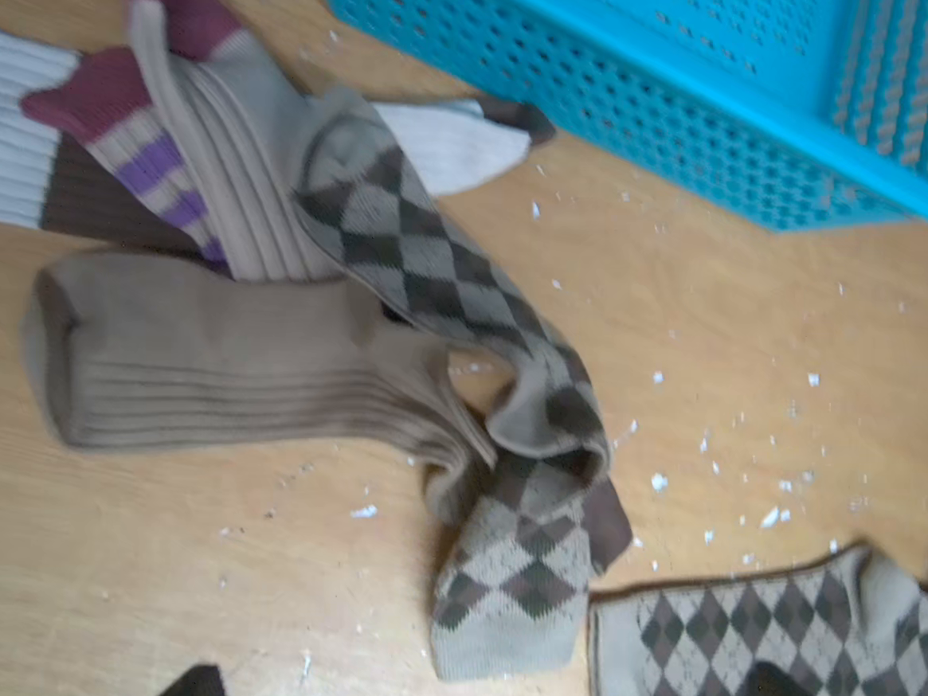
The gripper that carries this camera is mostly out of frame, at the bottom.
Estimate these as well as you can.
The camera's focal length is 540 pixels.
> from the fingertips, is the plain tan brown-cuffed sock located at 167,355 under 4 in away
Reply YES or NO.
NO
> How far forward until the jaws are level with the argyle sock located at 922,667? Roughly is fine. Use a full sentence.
The gripper's remaining advance to be level with the argyle sock located at 922,667 is 6 in.
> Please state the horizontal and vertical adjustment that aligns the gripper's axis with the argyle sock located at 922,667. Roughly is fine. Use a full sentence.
The sideways and vertical offset from the gripper's axis to the argyle sock located at 922,667 is 11 in right and 8 in down.
